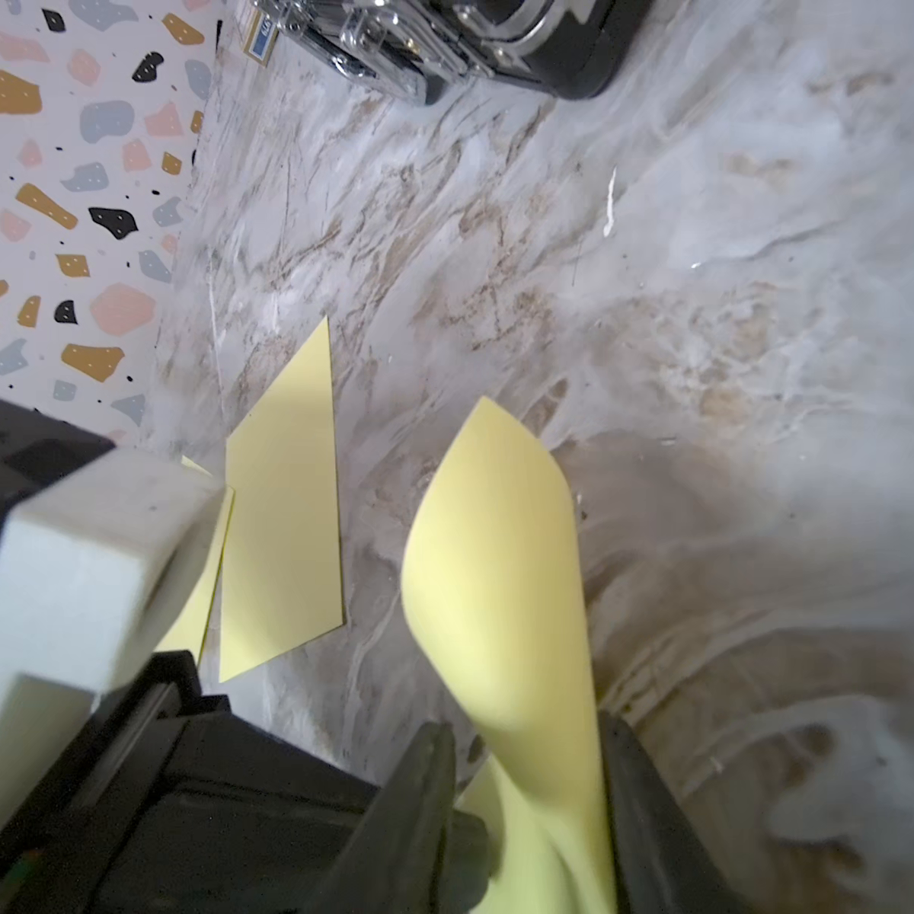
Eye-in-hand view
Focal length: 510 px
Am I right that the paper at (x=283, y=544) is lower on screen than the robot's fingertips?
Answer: No.
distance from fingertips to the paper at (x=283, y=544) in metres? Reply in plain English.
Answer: About 0.205m.
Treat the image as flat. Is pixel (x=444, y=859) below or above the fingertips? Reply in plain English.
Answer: Pixel (x=444, y=859) appears below the fingertips in the image.
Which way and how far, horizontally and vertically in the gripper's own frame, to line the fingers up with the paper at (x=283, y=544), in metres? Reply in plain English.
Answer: It's 0.124m left and 0.066m down in the gripper's frame.
